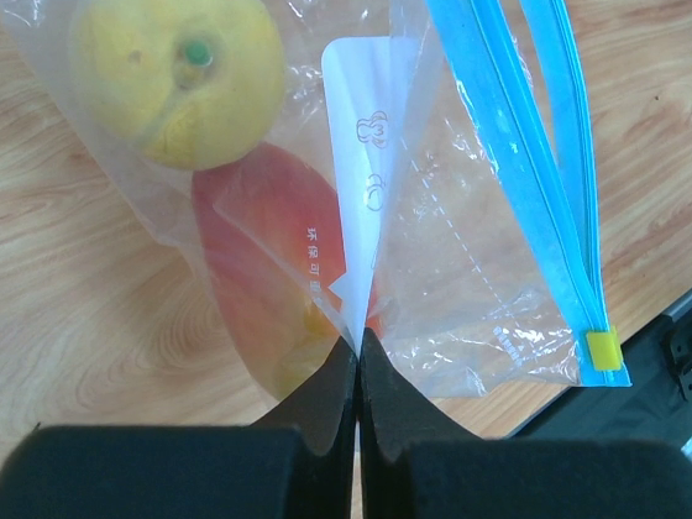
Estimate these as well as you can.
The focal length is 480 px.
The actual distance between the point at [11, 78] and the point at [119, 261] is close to 94 millimeters.
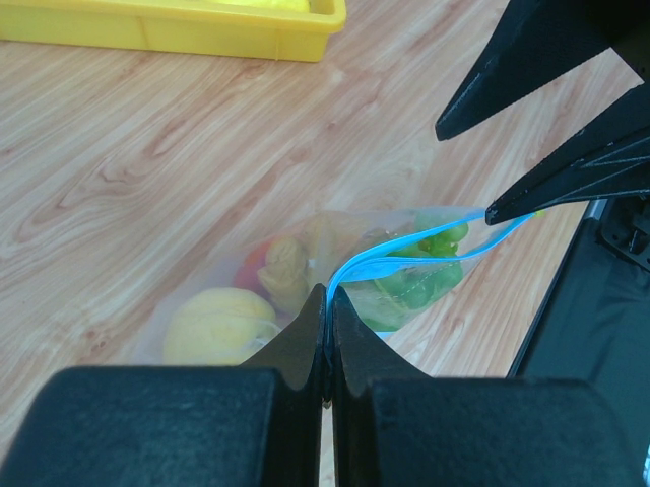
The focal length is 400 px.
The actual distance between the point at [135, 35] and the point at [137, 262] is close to 214 millimeters.
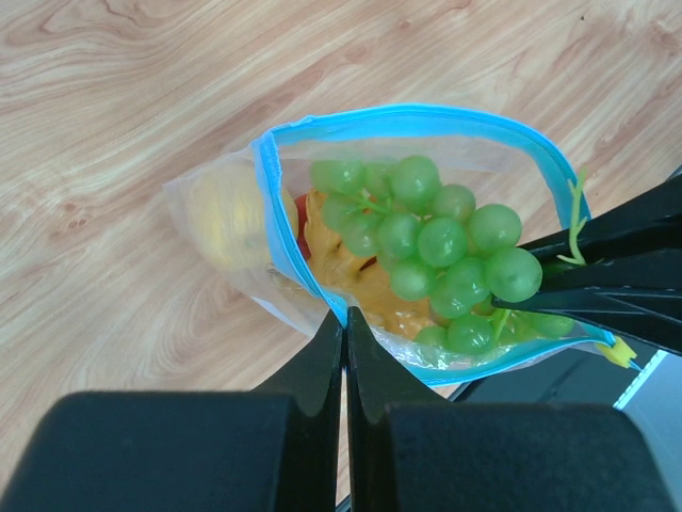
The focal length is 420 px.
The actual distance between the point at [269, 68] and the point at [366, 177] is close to 171 millimeters.
